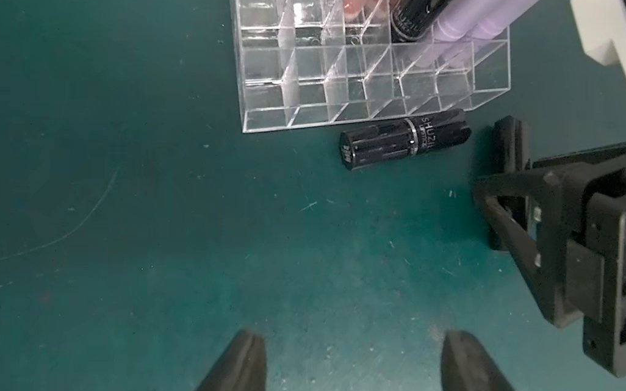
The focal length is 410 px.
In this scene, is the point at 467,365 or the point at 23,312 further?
the point at 23,312

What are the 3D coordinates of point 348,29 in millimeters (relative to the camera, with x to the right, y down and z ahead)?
(20, -88, 220)

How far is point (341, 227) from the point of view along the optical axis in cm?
22.2

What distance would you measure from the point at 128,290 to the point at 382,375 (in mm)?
125

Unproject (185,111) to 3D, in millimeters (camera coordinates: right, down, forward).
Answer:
(-64, -41, 213)

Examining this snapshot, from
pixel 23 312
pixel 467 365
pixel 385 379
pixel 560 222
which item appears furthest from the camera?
pixel 385 379

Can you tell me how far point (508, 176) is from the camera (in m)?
0.201

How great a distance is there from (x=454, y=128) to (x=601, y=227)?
0.097 meters

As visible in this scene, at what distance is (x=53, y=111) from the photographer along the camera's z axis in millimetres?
201

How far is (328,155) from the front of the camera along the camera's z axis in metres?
0.224

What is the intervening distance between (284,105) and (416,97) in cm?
7.7

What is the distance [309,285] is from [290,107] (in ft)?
0.285

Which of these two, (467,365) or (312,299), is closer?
(467,365)

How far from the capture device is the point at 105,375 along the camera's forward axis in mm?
195

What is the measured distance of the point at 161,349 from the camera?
0.200 meters

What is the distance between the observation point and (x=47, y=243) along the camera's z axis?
0.196 meters

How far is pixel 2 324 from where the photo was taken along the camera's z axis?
0.624ft
